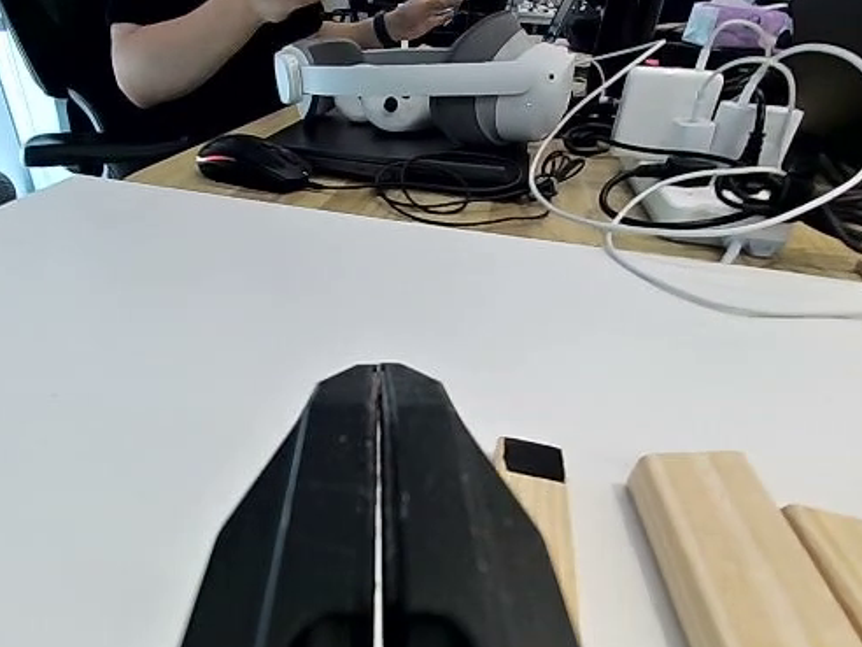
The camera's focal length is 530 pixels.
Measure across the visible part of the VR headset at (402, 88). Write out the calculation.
Actual size ≈ 30.6 cm
Edge pixels: (284, 102), (573, 70)
Size in the image = √((573 - 284)² + (102 - 70)²) = 291 px
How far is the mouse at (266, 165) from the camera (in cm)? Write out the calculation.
Actual size ≈ 11.2 cm
Edge pixels: (200, 152), (310, 174)
Size in the image = √((310 - 200)² + (174 - 152)²) = 112 px
Depth = focal length · actual size / size in the image = 530 · 11.2 / 112 = 53.0 cm
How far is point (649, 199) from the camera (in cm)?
45.1
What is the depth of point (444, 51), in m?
0.516
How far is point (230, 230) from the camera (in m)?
0.413
